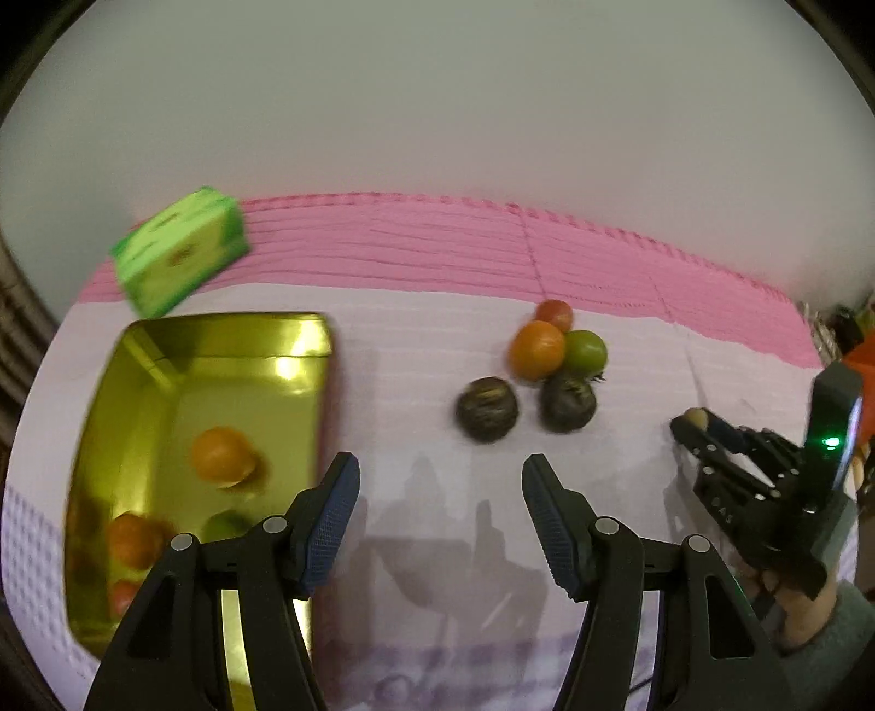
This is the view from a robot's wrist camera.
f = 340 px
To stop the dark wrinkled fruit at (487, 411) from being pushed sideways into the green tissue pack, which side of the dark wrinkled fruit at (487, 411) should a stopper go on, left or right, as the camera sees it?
left
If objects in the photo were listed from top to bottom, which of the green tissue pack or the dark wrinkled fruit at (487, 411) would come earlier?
the green tissue pack
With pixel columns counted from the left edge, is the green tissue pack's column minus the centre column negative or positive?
negative
